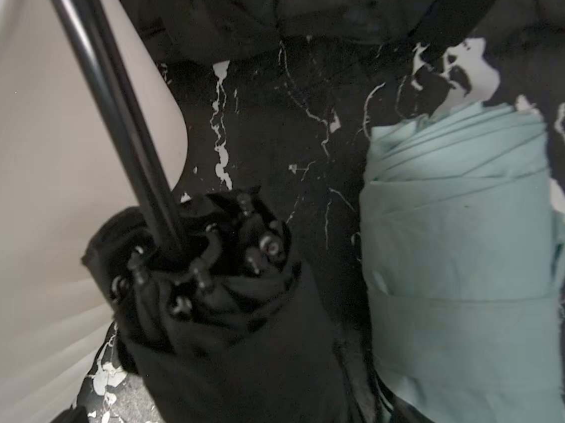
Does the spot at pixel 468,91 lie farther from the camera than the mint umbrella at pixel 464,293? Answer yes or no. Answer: Yes
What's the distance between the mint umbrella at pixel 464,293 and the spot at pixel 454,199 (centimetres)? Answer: It's about 3.1 centimetres.
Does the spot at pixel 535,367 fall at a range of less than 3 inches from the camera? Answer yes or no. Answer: No
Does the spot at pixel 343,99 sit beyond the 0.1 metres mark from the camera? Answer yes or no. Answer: Yes
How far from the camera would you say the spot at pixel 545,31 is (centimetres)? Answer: Around 18.2 centimetres.
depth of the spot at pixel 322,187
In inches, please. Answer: Depth: 7.0 inches.
